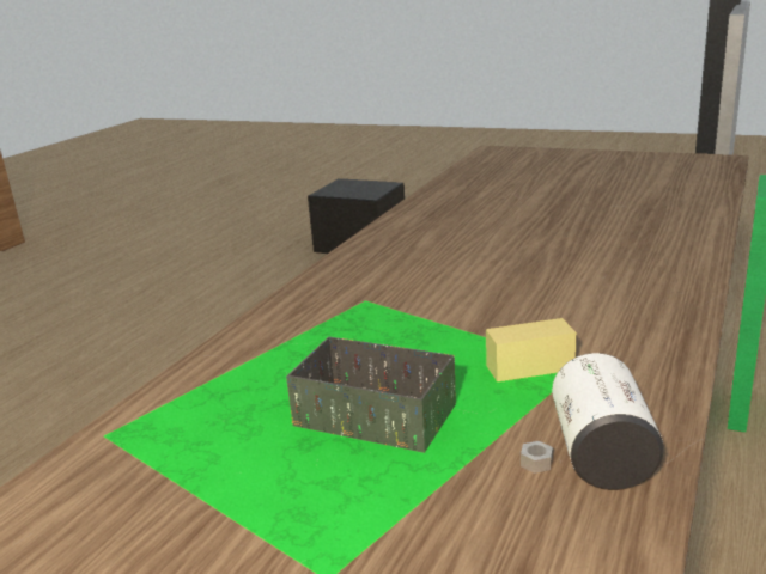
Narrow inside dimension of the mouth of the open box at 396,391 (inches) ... 3
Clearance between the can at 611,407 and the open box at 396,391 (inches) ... 4
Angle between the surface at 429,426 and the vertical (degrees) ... 0
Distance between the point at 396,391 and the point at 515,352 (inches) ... 5
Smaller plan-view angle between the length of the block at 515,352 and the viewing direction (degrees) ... 81
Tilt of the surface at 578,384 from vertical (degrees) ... 55
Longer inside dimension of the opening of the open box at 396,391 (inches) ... 5
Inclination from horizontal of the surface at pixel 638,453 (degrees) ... 90
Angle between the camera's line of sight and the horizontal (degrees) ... 23
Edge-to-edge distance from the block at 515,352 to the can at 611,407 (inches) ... 3
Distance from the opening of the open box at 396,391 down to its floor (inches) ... 2
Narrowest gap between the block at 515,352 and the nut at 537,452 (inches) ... 5
